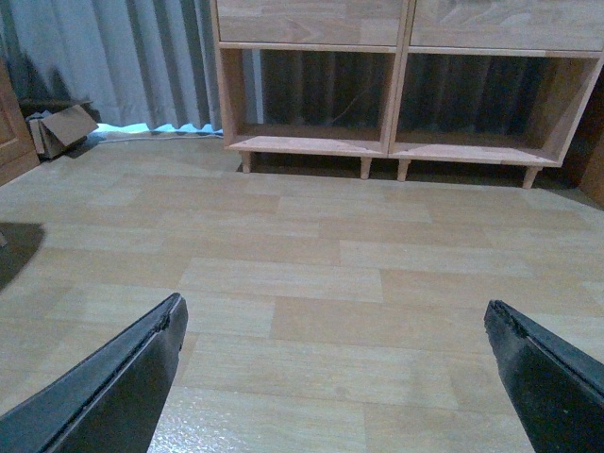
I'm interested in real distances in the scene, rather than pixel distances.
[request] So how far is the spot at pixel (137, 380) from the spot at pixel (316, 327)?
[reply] 28.8 in
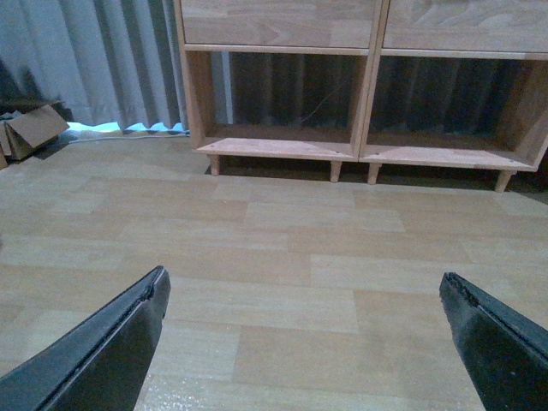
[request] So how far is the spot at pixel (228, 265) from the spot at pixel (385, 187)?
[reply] 27.2 in
